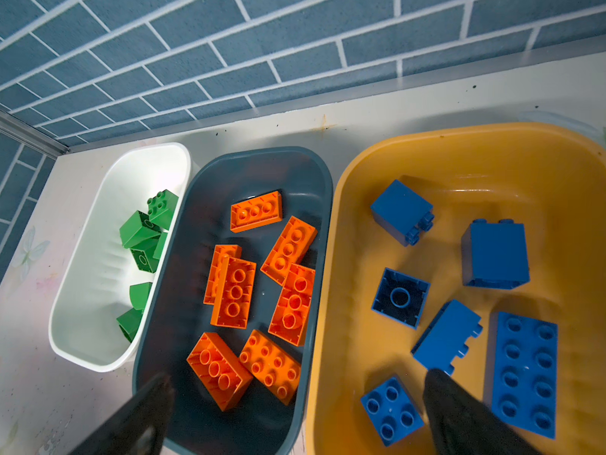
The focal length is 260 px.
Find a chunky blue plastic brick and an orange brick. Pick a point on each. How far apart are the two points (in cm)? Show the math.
Chunky blue plastic brick: pixel (388, 405), depth ~ 18.6 cm
Orange brick: pixel (226, 378), depth ~ 24.5 cm
Gap in the image plane ~ 13.4 cm
Depth gap = 24.5 - 18.6 = 5.9 cm
Distance = sqrt(gap in the image plane**2 + depth gap**2) = sqrt(13.4**2 + 5.9**2) = 14.6 cm
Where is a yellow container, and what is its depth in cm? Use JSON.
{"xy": [529, 173], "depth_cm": 19.0}
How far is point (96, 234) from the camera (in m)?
0.34
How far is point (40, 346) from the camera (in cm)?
40.4
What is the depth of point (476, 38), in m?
0.27
